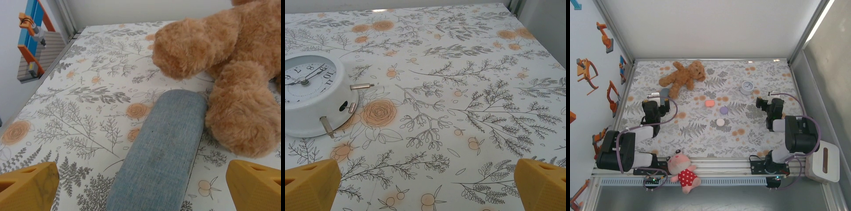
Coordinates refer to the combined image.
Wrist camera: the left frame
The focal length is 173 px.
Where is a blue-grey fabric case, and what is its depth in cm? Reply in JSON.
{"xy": [162, 145], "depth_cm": 16.1}
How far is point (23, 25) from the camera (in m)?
0.369
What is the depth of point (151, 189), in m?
0.140
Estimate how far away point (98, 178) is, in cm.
18.7
